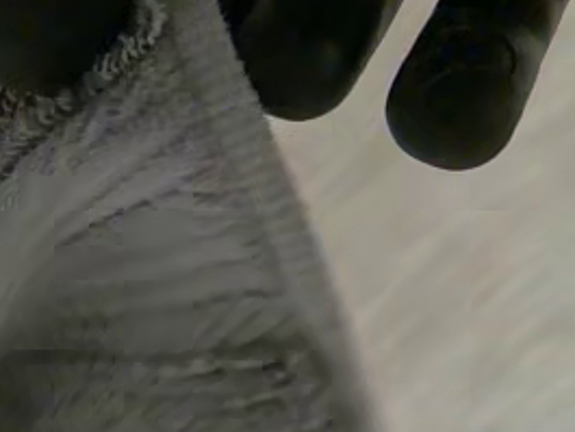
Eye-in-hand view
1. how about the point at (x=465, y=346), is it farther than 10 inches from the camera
Yes
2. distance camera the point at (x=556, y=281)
24.5 inches
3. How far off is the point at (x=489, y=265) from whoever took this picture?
25.1 inches
